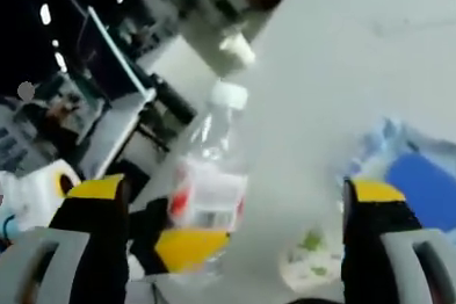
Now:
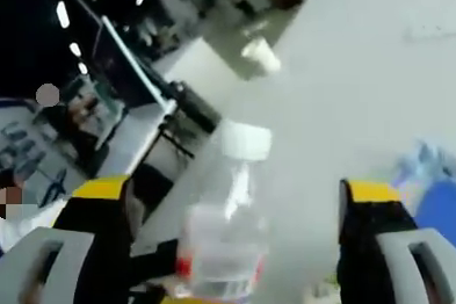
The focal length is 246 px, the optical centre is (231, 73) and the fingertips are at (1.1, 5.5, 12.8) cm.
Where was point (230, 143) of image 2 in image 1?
[216, 94]
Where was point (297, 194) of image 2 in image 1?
[270, 171]
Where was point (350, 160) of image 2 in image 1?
[319, 141]
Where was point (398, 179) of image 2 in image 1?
[364, 155]
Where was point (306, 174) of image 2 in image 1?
[278, 154]
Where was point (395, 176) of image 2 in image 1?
[360, 152]
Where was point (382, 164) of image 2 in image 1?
[348, 140]
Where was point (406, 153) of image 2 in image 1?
[371, 130]
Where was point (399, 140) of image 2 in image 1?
[366, 120]
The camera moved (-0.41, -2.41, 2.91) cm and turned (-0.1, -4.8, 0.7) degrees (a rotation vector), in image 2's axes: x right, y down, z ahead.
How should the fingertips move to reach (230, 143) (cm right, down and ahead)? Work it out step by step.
Match in image 1: (216, 94)
Lens distortion: small
With the camera's turn undone = (216, 94) rotated by (0.1, 4.8, -0.7) degrees = (237, 94)
Disparity in y = 94 - 143 = -49 px
Pixels from centre = 94 - 73 = 21 px
Depth = (focal length × move down - pixels from centre × move ahead) / disparity = (246 × (-2.41) - 21 × 2.91) / (-49) = (-592.86 - 61.11) / (-49) = -653.97 / (-49) = 13.3 cm
Right of the camera = (x - centre x) × depth / focal length = (230 - 231) × 13.3 / 246 = -0.1 cm
Down from the camera = (y - centre y) × depth / focal length = (143 - 73) × 13.3 / 246 = 3.8 cm
Offset = (right, down, depth) - fingertips = (-0.1, 3.8, 13.3) - (1.1, 5.5, 12.8) = (-1.2, -1.7, 0.5) cm
If I closed now, would that point be between the fingertips? maybe
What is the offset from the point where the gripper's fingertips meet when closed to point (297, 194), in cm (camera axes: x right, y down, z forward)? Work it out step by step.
Match in image 1: (270, 171)
Lens distortion: too large to triangulate
Depth ≈ 31.2 cm
Right of the camera ≈ 9.4 cm
Down from the camera ≈ 17.4 cm
Offset = (right, down, depth) - fingertips = (9.4, 17.4, 31.2) - (1.1, 5.5, 12.8) = (8.3, 11.9, 18.4) cm
If I closed now, would that point be between the fingertips? no
